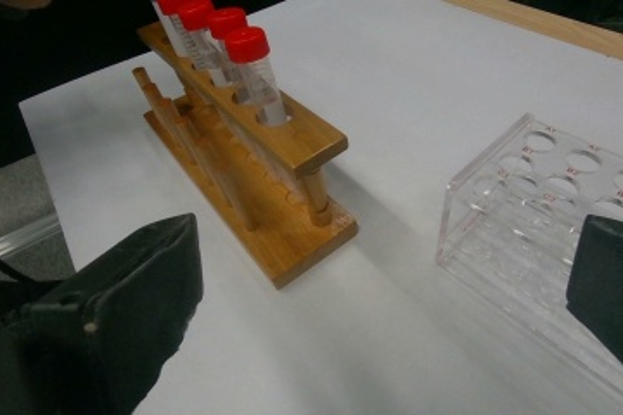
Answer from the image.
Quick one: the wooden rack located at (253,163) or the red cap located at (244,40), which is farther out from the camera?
The wooden rack
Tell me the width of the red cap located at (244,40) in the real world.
19 mm
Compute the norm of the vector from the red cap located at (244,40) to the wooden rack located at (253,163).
129 mm
